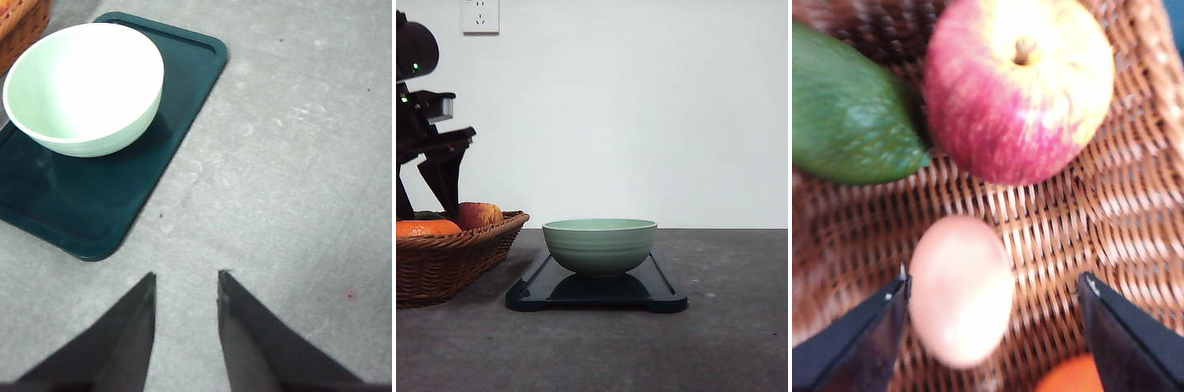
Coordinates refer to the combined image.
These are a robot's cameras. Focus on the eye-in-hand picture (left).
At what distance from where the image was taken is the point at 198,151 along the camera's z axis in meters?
0.342

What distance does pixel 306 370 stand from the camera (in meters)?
0.071

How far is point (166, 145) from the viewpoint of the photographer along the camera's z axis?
34.0 cm

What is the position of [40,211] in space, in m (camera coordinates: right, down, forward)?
(-0.134, 0.013, 0.315)

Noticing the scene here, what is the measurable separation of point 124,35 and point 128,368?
12.37 inches

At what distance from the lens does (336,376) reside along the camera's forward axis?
0.227ft

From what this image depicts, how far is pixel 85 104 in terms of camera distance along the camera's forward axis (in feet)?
1.168

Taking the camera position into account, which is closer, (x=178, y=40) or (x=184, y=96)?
(x=184, y=96)

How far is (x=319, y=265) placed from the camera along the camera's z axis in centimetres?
28.9

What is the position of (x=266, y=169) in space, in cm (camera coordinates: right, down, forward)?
(6.3, -2.4, 33.0)

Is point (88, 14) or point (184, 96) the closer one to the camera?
point (184, 96)

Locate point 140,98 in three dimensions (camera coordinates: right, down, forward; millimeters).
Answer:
(-52, -91, 344)

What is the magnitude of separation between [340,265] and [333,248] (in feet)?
0.046

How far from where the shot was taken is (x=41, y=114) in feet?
1.081

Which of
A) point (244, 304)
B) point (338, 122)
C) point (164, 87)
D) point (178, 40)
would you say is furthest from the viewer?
point (178, 40)

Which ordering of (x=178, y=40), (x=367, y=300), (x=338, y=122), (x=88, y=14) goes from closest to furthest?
(x=367, y=300), (x=338, y=122), (x=178, y=40), (x=88, y=14)

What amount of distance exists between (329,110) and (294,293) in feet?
0.596

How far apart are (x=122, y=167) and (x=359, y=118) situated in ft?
0.742

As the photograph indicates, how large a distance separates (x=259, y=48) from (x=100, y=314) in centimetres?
31.0

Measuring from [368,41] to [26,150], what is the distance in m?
0.367

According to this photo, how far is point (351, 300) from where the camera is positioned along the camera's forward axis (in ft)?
0.906

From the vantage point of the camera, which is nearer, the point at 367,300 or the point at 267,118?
the point at 367,300

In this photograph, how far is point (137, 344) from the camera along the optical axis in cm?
9.1
